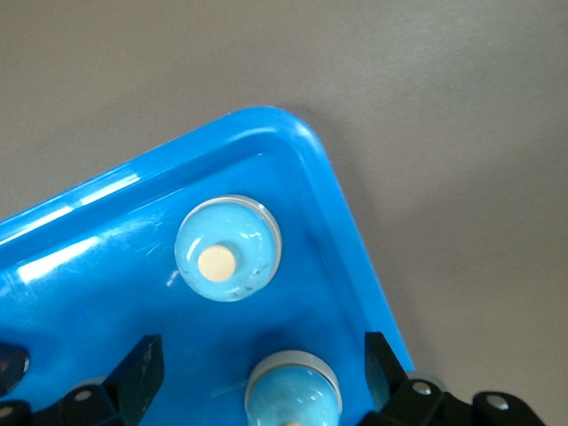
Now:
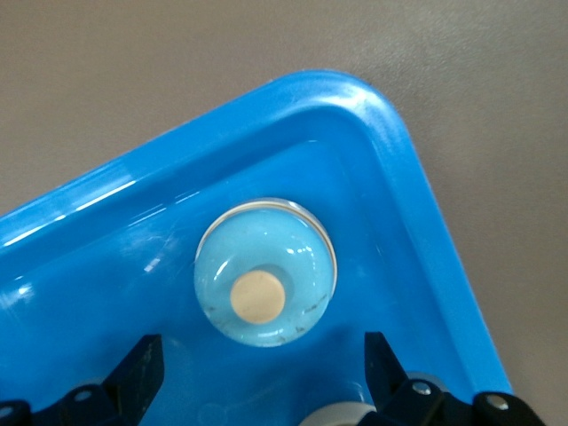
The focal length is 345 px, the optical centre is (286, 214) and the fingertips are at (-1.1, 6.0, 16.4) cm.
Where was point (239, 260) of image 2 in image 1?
[205, 238]
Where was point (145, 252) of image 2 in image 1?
[141, 233]
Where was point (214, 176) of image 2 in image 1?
[192, 177]
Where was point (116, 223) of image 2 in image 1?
[120, 211]
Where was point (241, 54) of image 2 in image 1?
[215, 87]
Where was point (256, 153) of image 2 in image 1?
[224, 162]
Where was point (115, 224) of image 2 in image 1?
[119, 212]
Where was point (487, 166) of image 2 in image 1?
[394, 175]
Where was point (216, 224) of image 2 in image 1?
[192, 213]
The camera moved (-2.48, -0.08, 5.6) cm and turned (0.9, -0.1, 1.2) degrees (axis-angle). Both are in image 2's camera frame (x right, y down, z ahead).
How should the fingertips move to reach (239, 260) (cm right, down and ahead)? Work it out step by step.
Match in image 1: (205, 238)
Lens distortion: small
Without the rotation = (205, 238) rotated by (-0.9, 0.1, -1.2) degrees = (206, 245)
Shift in x = 206 - 239 = -33 px
Pixels from centre = 206 - 286 = -80 px
Depth = (focal length × move right - pixels from centre × move ahead) / shift = (345 × (-2.48) - (-80) × 5.6) / (-33) = (-855.6 - (-448)) / (-33) = -407.6 / (-33) = 12.4 cm
Right of the camera = (x - centre x) × depth / focal length = (239 - 286) × 12.4 / 345 = -1.7 cm
Down from the camera = (y - centre y) × depth / focal length = (260 - 214) × 12.4 / 345 = 1.7 cm
Offset = (right, down, depth) - fingertips = (-1.7, 1.7, 12.4) - (-1.1, 6.0, 16.4) = (-0.6, -4.3, -4.0) cm
Is that point where the fingertips would close? no
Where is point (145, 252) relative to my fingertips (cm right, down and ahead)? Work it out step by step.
Match in image 1: (141, 233)
Lens distortion: small
Without the rotation = (141, 233) rotated by (-0.9, 0.1, -1.2) degrees = (142, 241)
Shift in y = 241 - 252 = -11 px
Pixels from centre = 241 - 214 = 27 px
Depth = (focal length × move down - pixels from centre × move ahead) / shift = (345 × (-0.08) - 27 × 5.6) / (-11) = (-27.6 - 151.2) / (-11) = -178.8 / (-11) = 16.3 cm
Right of the camera = (x - centre x) × depth / focal length = (145 - 286) × 16.3 / 345 = -6.7 cm
Down from the camera = (y - centre y) × depth / focal length = (252 - 214) × 16.3 / 345 = 1.8 cm
Offset = (right, down, depth) - fingertips = (-6.7, 1.8, 16.3) - (-1.1, 6.0, 16.4) = (-5.6, -4.2, -0.1) cm
Is that point where the fingertips would close? no
